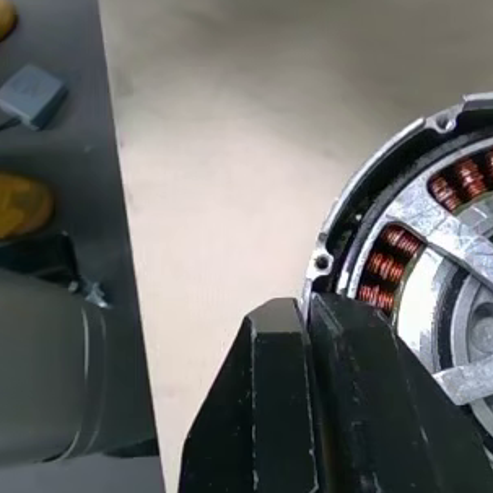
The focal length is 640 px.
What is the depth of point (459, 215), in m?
0.11
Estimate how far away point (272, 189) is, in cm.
14.3
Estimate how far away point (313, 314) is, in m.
0.10
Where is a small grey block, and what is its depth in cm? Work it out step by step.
Position in the image: (28, 96)
Endpoints: (7, 80), (57, 111)
Size in the image = sqrt((57 - 7)**2 + (111 - 80)**2) = 59 px
Real size ~ 7.8 cm
Depth = focal length * real size / size in the image = 640 * 7.8 / 59 = 84.6 cm
